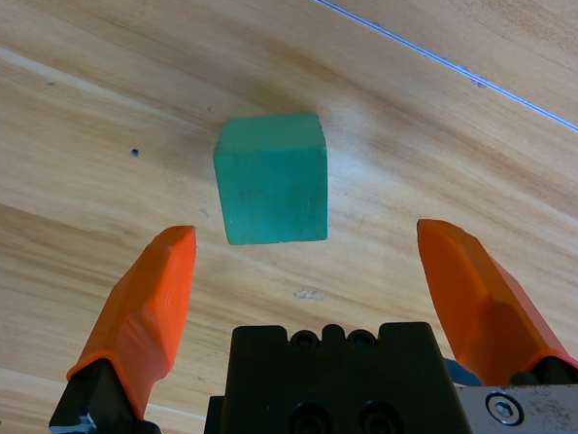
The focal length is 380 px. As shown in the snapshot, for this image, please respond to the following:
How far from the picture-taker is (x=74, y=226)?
0.197 m

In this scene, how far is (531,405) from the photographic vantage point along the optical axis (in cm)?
7.0

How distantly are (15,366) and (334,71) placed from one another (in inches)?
11.06

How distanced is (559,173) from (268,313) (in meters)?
0.170

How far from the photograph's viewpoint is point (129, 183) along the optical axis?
0.185m

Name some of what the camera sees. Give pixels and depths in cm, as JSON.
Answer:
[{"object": "green cube", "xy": [270, 179], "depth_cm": 14.0}]

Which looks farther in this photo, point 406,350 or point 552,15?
point 552,15

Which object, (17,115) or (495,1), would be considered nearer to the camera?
(495,1)

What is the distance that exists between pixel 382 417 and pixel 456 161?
0.144 meters

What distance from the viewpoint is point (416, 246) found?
0.678 feet

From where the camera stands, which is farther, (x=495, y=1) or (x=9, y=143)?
(x=9, y=143)

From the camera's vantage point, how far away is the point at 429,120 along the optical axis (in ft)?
0.557

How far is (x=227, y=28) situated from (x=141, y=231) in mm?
110

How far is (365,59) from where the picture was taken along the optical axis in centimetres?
15.6

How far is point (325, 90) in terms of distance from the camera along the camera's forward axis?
16.3 centimetres

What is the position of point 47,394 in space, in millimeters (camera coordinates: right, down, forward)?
(-176, 129, 273)

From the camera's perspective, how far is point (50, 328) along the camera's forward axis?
0.237m

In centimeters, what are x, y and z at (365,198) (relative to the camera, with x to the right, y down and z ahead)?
(3.8, -0.9, 19.1)
